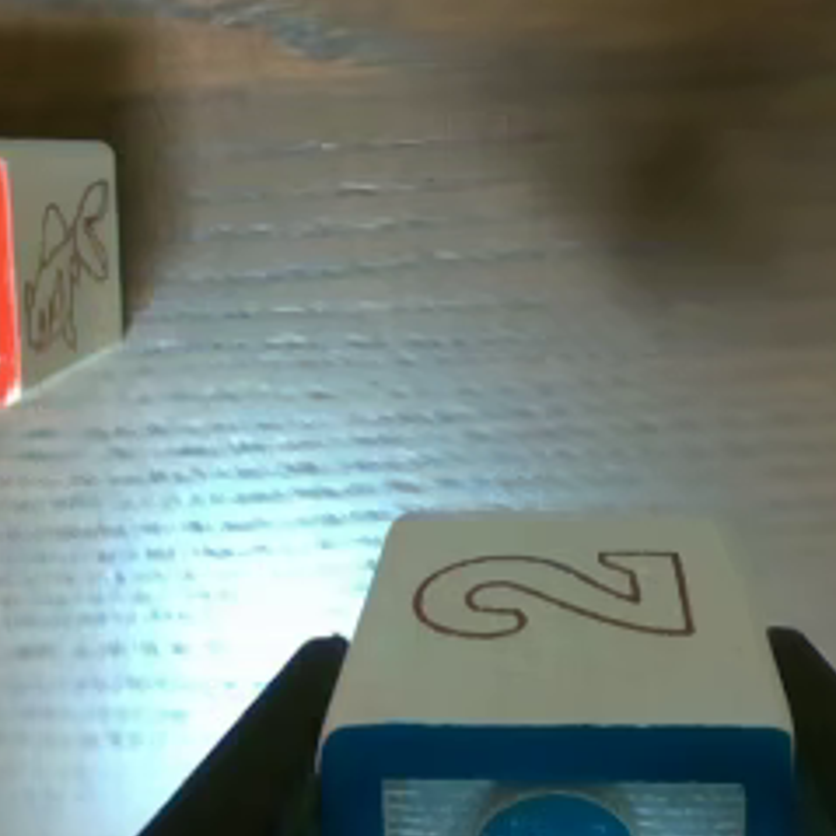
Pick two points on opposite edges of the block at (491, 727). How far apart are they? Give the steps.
Actual size ≈ 2.9 cm
Edge pixels: (327, 727), (788, 727)
Apparent size = 788 - 327 = 461 px
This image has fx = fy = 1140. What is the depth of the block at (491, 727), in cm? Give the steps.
Distance from the camera = focal length × actual size / apparent size = 1140 × 2.9 / 461 = 7.2 cm
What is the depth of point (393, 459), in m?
0.163
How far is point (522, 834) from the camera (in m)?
0.072
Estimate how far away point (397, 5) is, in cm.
15.2
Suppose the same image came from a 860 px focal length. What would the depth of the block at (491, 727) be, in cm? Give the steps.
Distance from the camera = focal length × actual size / apparent size = 860 × 2.9 / 461 = 5.4 cm
